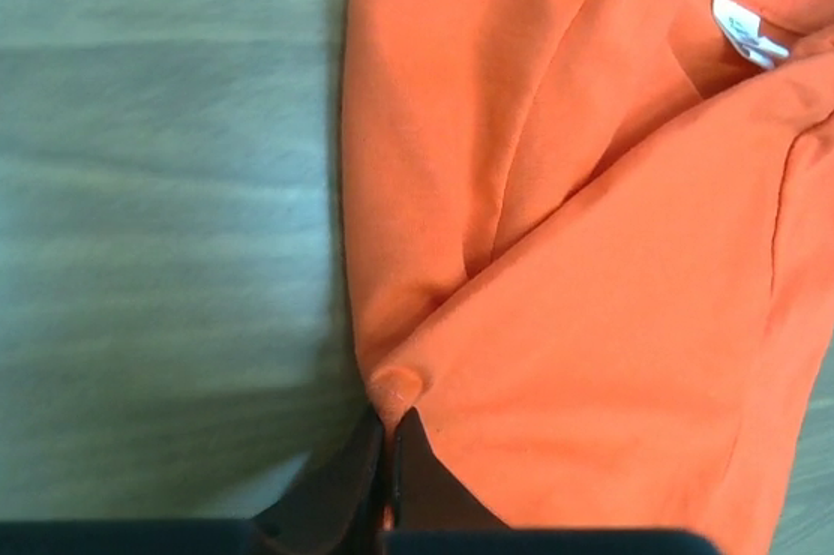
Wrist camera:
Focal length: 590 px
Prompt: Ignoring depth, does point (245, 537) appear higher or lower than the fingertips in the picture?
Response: lower

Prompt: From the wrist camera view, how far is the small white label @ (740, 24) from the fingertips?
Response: 16.4 cm

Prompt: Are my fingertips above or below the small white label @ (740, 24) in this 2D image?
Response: below

